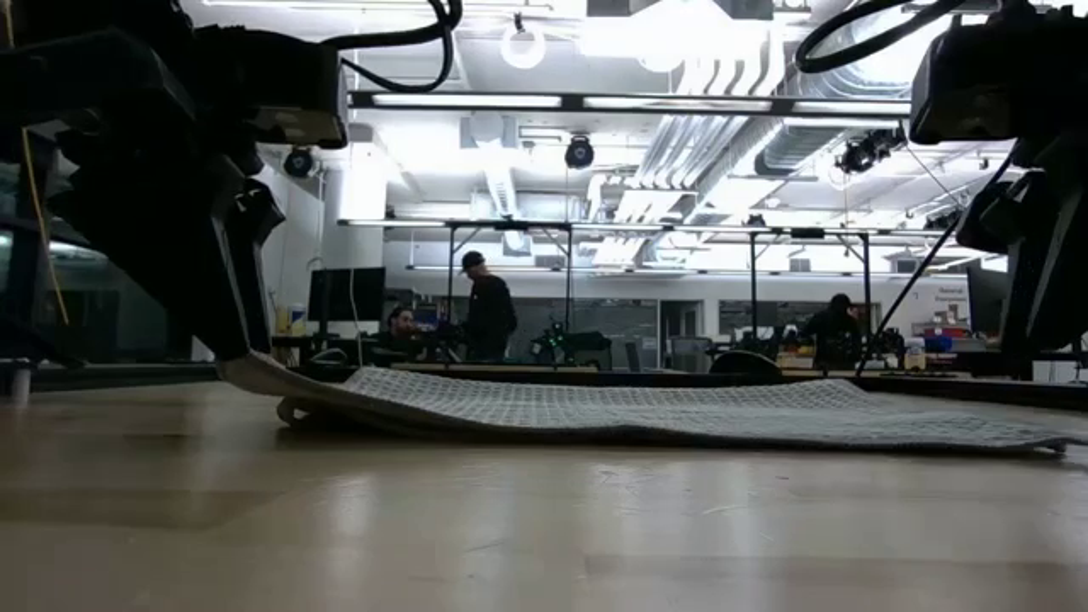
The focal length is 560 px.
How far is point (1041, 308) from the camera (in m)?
0.213
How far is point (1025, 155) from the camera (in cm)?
26.4
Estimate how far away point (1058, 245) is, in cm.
21.3
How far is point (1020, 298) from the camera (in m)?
0.241
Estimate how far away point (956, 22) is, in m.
0.236
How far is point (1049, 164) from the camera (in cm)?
21.7
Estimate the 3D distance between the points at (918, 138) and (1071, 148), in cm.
7.7
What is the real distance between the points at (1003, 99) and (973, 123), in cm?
2.0
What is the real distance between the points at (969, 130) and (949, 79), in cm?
4.1
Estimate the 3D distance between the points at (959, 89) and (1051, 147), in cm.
4.3
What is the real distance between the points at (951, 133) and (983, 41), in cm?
5.8
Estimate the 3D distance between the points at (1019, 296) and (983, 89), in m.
0.090
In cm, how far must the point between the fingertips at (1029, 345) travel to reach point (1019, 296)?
2.7
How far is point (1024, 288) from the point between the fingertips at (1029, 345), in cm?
3.1
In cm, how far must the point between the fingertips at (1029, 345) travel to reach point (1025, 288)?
3.1
